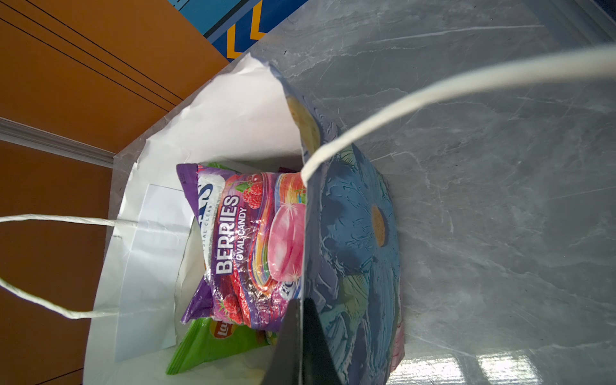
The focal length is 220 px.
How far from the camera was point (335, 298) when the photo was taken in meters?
0.110

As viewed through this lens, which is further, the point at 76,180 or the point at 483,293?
the point at 76,180

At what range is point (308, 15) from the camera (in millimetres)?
486

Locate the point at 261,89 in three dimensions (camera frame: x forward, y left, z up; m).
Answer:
(0.126, 0.023, 0.053)

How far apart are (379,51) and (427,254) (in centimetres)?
32.5

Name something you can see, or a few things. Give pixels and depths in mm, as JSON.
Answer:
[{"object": "paper bag", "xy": [353, 233], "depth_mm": 143}]

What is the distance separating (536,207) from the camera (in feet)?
0.806

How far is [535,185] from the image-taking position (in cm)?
25.0

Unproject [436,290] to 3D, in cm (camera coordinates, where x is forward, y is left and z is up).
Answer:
(27.2, -17.1, -12.4)

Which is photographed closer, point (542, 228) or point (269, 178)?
point (269, 178)

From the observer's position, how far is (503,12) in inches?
11.98

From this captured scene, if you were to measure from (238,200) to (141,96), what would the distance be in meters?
0.692

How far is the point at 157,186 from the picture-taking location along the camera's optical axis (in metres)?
0.233

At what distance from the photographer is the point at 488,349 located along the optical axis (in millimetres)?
239

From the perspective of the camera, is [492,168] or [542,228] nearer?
[542,228]

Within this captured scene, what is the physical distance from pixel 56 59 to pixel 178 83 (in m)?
0.252

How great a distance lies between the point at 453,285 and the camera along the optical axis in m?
0.265

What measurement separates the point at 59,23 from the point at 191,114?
1.898 ft
